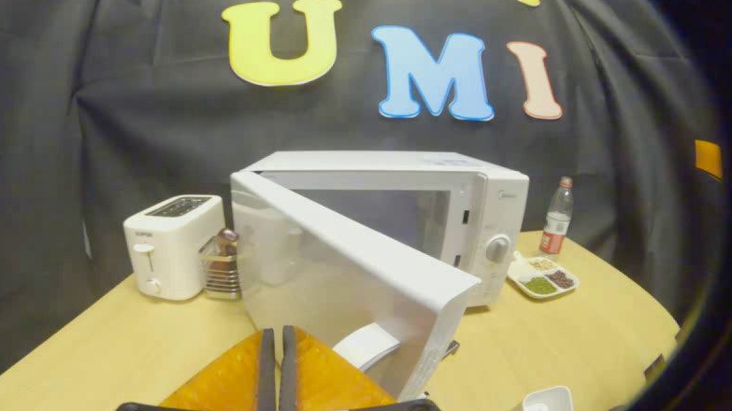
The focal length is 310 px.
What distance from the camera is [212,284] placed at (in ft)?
1.657

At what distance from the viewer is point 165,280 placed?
447mm

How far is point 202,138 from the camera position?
2.349ft

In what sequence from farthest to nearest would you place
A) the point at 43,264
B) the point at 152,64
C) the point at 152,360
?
the point at 152,64, the point at 43,264, the point at 152,360

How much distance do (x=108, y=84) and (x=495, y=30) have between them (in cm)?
131.3

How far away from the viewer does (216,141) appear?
72.9 centimetres

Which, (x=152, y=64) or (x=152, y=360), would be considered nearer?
(x=152, y=360)

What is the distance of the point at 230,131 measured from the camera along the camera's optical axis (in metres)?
0.732

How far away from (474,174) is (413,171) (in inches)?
3.92

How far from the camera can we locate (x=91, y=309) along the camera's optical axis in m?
0.364

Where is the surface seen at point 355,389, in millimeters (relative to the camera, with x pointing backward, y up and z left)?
(-94, -78, -2)

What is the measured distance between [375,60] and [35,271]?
1.188 meters

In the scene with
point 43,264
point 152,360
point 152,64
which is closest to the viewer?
point 152,360

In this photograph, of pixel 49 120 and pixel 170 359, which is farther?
pixel 49 120

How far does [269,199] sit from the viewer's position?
0.259 meters

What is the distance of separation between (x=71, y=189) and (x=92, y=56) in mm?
527

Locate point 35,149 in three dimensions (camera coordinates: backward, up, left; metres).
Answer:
(-0.402, 0.167, 0.846)

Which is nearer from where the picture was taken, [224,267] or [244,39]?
[224,267]

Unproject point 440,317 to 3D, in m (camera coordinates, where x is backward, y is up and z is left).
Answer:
(-0.118, -0.053, -0.035)

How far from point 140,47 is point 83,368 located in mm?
983

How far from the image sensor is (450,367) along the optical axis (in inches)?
14.57

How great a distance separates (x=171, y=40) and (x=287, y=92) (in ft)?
1.409

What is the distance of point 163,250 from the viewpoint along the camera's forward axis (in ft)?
1.403
